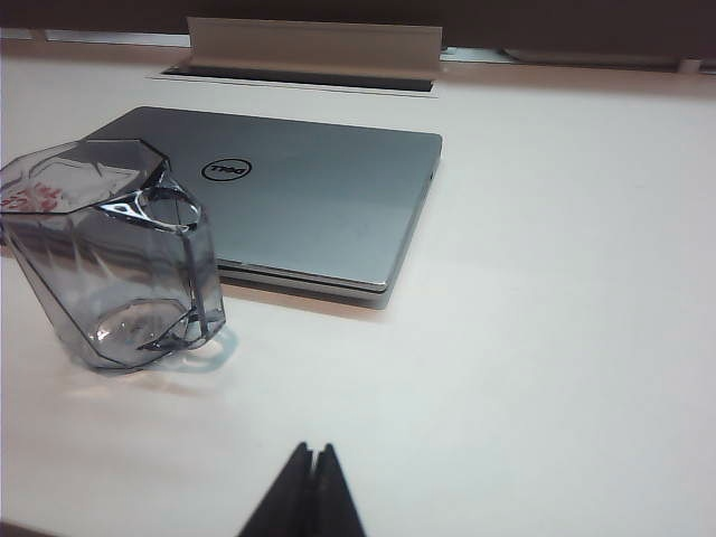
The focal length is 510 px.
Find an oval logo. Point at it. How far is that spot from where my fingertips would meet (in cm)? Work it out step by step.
Where the fingertips would meet: pixel (317, 464), depth: about 9.6 cm
Oval logo: pixel (227, 168), depth: about 41.7 cm
Ahead = object depth - fingertip depth = 41.7 - 9.6 = 32.1 cm
Right of the fingertips: about -10.3 cm
Down from the fingertips: about -11.8 cm
Straight-line distance = sqrt(ahead^2 + right^2 + down^2) = sqrt(32.1^2 + (-10.3)^2 + (-11.8)^2) = 35.7 cm
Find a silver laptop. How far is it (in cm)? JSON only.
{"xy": [314, 204], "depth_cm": 37.0}
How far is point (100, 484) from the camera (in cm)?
22.1
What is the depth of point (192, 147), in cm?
45.2
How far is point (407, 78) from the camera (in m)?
0.665
